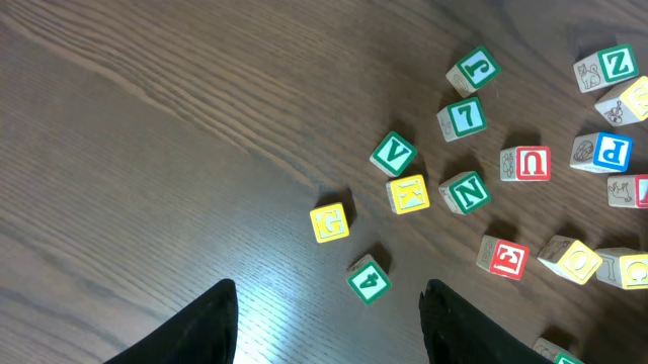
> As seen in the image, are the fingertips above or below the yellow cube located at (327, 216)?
below
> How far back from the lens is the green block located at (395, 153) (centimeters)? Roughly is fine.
29 centimetres
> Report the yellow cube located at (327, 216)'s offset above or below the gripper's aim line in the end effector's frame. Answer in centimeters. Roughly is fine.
down by 9 centimetres
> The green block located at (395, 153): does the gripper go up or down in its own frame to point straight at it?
down
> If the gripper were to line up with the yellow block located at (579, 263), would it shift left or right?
right
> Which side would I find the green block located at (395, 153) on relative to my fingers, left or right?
right
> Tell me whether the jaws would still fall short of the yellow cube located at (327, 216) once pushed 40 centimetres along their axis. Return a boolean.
false
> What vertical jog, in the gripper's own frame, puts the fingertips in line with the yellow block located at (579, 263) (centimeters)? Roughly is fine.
down by 12 centimetres
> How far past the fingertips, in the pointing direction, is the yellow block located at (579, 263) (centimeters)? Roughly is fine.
16 centimetres
